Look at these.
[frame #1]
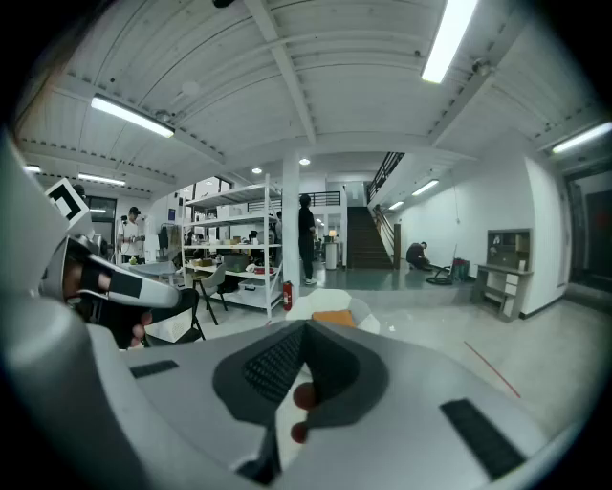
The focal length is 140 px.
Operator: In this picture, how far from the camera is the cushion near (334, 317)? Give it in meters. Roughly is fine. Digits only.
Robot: 1.2
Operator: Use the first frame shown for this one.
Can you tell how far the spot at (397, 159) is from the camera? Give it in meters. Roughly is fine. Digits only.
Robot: 3.3
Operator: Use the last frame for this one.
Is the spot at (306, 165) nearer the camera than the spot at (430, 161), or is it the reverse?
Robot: spot at (430, 161)
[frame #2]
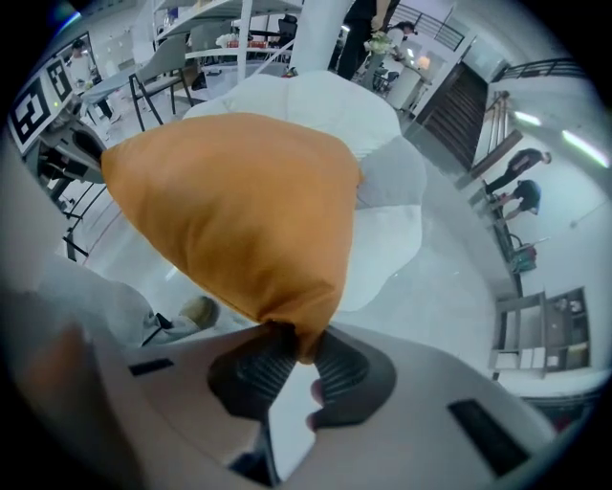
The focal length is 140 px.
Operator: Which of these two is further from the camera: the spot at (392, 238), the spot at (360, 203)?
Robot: spot at (360, 203)
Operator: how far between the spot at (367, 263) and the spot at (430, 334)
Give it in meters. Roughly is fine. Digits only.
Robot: 0.8
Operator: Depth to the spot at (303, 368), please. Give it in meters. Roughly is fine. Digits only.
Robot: 0.5
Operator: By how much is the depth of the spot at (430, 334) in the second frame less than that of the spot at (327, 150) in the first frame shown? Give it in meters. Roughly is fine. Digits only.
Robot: 1.5
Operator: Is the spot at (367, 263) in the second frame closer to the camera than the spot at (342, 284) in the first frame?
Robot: Yes.
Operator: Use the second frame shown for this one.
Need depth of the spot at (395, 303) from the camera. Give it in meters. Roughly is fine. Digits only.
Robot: 0.7
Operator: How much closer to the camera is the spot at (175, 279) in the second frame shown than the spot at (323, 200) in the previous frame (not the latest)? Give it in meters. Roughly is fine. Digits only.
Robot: 7.3
